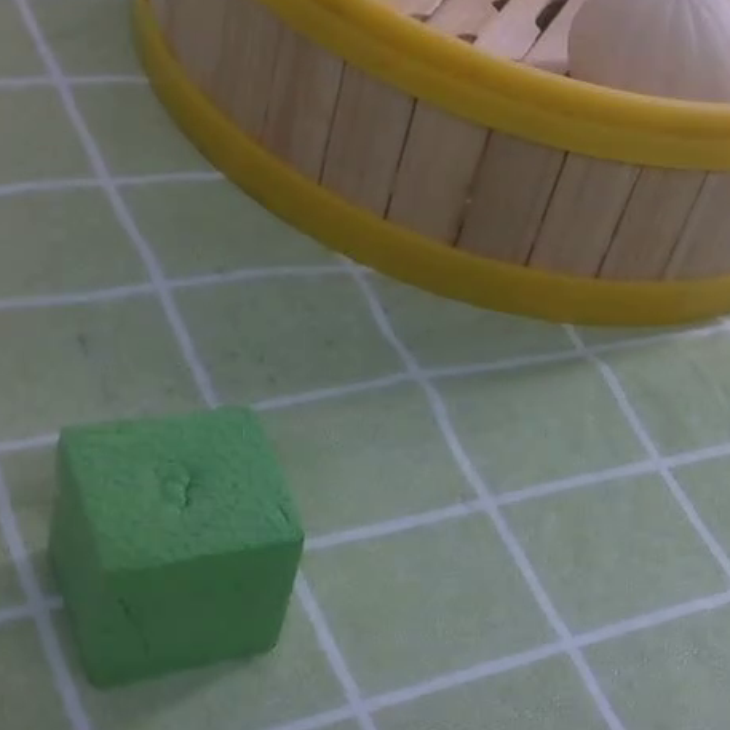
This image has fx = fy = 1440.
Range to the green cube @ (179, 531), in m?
0.247m
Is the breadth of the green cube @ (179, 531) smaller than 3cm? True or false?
false
